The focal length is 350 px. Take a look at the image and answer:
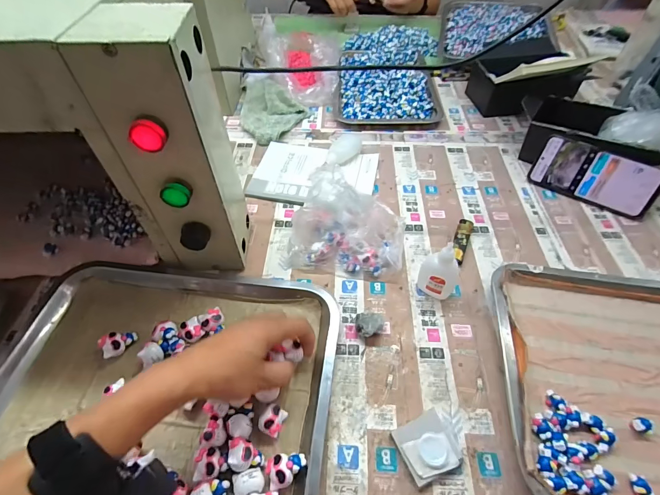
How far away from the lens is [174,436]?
0.339 m

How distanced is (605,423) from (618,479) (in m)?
0.046

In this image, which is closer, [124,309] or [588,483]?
[588,483]

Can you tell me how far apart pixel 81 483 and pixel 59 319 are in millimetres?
249

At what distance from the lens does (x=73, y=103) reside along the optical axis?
282mm

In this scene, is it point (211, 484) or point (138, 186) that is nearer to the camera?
point (211, 484)

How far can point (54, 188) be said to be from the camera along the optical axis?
1.780 ft

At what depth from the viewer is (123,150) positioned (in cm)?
31.8

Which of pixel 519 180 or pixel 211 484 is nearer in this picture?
pixel 211 484

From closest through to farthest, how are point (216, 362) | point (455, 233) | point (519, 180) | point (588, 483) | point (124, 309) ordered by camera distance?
point (216, 362)
point (588, 483)
point (124, 309)
point (455, 233)
point (519, 180)

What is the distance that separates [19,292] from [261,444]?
0.360m

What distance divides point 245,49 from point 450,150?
1.582 ft

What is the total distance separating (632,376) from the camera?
14.77 inches

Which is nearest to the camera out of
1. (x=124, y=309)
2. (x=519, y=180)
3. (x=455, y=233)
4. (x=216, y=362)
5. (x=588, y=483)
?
(x=216, y=362)

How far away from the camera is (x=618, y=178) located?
0.505 m

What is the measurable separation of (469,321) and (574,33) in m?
0.819

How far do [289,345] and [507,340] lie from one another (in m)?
0.238

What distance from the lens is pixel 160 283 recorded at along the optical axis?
17.49 inches

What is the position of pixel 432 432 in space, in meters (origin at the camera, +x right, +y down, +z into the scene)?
(0.099, 0.179, 0.338)

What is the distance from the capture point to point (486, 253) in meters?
0.485

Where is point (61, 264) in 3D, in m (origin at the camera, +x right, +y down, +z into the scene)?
(-0.351, 0.023, 0.455)

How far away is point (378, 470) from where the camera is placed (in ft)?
1.066

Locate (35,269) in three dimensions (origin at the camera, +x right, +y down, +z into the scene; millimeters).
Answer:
(-386, 29, 457)
